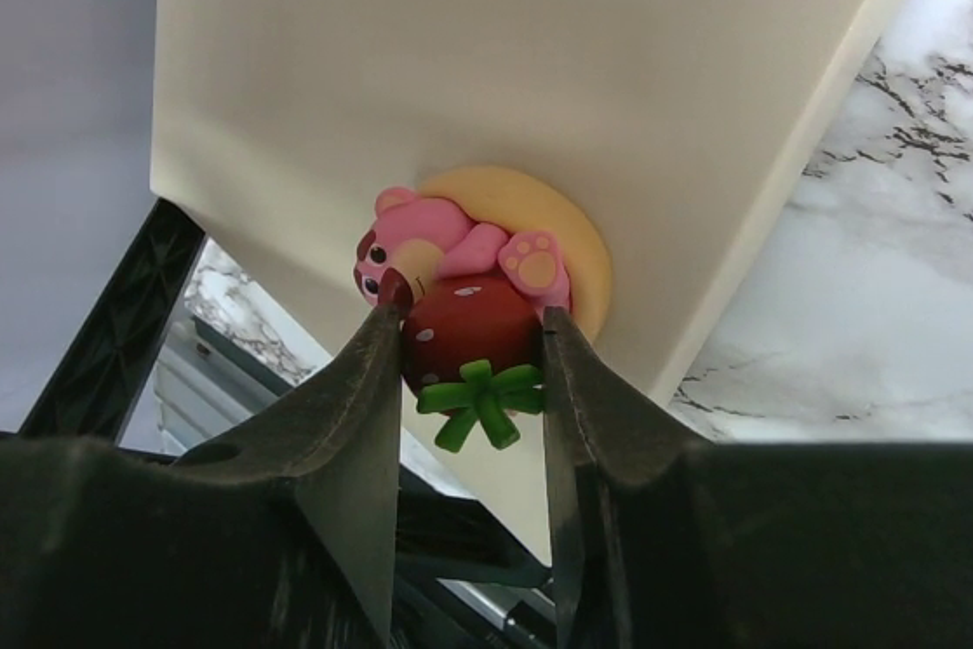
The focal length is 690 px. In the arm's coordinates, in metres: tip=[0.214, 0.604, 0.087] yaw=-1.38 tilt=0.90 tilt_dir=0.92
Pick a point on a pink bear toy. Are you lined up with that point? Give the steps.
Pink bear toy: pixel (422, 239)
Going straight down, the gripper lands at: (576, 282)
Offset right in the picture: about -0.017 m
Offset up in the picture: about 0.017 m
Picture right, in the arm's axes = (cos(yaw), sin(yaw)) = (cos(-1.38), sin(-1.38)) = (0.190, -0.982)
Picture up, in the arm's axes = (-sin(yaw), cos(yaw)) = (0.982, 0.190)
Move = offset right * picture right + offset up * picture up = -0.017 * (0.190, -0.982) + 0.017 * (0.982, 0.190) = (0.013, 0.020) m
Target = tip + move = (0.214, 0.604) + (0.013, 0.020) = (0.227, 0.624) m
Length of the move = sqrt(0.013^2 + 0.020^2) = 0.024 m
Lined up (within 0.02 m)? 0.024 >= 0.02, so no
